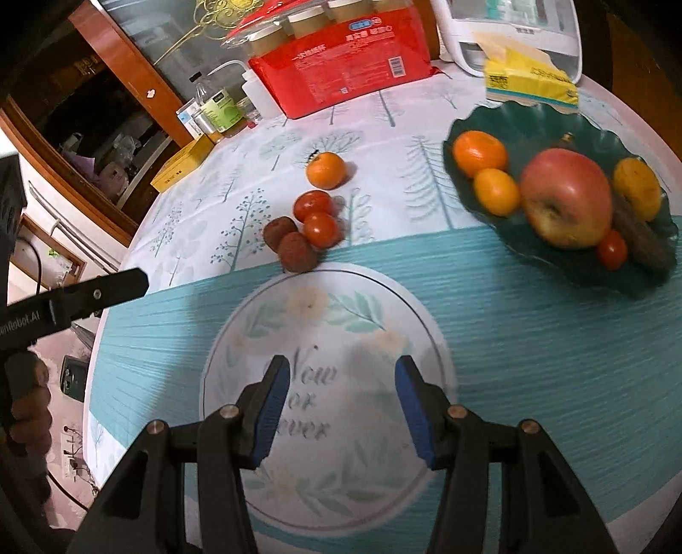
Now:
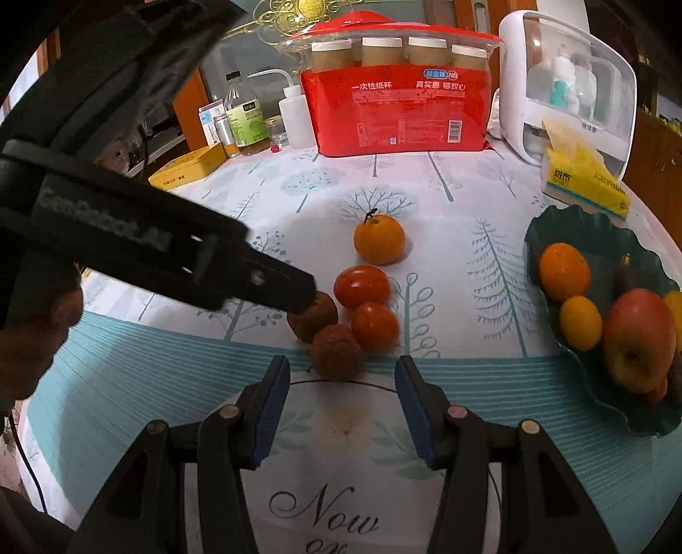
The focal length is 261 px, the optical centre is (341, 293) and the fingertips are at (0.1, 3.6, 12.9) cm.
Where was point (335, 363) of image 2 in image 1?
[296, 261]
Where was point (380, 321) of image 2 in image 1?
[324, 225]
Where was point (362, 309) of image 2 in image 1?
[309, 219]
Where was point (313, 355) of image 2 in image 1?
[282, 260]
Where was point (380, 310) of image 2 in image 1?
[323, 217]
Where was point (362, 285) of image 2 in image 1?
[309, 203]
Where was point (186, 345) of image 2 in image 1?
[204, 286]
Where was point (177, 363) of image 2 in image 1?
[199, 300]
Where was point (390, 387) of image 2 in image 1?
[337, 269]
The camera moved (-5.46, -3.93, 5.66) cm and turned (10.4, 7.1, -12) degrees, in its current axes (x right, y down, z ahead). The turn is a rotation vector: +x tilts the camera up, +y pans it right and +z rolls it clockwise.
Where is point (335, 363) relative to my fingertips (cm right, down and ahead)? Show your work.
Match in image 1: (296, 261)
Lens distortion: small
Without the rotation = (296, 261) rotated by (-10.4, -7.1, 12) degrees = (265, 296)
Disparity in x = 265 - 335 = -70 px
Pixels from centre = 265 - 341 = -76 px
Depth = (focal length * move right - pixels from centre * move ahead) / disparity = (261 * (-5.46) - (-76) * 5.66) / (-70) = (-1425.06 - (-430.16)) / (-70) = -994.9 / (-70) = 14.2 cm
Right of the camera = (x - centre x) * depth / focal length = (335 - 341) * 14.2 / 261 = -0.3 cm
Down from the camera = (y - centre y) * depth / focal length = (363 - 293) * 14.2 / 261 = 3.8 cm
Offset = (right, down, depth) - fingertips = (-0.3, 3.8, 14.2) - (0.1, 3.6, 12.9) = (-0.4, 0.2, 1.3) cm
Between the fingers? maybe
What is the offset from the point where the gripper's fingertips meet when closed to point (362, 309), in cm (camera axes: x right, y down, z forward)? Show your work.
Match in image 1: (309, 219)
Lens distortion: small
Without the rotation = (309, 219) rotated by (-10.4, -7.1, 12) degrees = (289, 259)
Disparity in x = 289 - 362 = -73 px
Pixels from centre = 289 - 341 = -52 px
Depth = (focal length * move right - pixels from centre * move ahead) / disparity = (261 * (-5.46) - (-52) * 5.66) / (-73) = (-1425.06 - (-294.32)) / (-73) = -1130.74 / (-73) = 15.5 cm
Right of the camera = (x - centre x) * depth / focal length = (362 - 341) * 15.5 / 261 = 1.2 cm
Down from the camera = (y - centre y) * depth / focal length = (309 - 293) * 15.5 / 261 = 1.0 cm
Offset = (right, down, depth) - fingertips = (1.2, 1.0, 15.5) - (0.1, 3.6, 12.9) = (1.1, -2.6, 2.6) cm
Between the fingers? no
